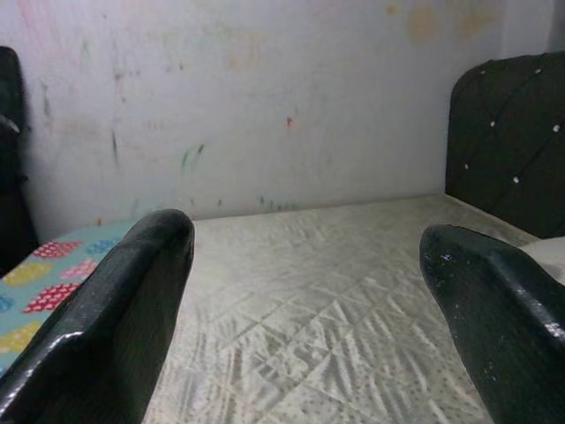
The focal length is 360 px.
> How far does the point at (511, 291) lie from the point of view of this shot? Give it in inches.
2.7 in
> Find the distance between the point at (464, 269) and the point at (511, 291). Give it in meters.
0.015 m
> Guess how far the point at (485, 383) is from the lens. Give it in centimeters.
7.6 cm
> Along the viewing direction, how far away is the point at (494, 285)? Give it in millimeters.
71 mm
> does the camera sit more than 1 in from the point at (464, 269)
yes
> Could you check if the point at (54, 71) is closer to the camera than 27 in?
no
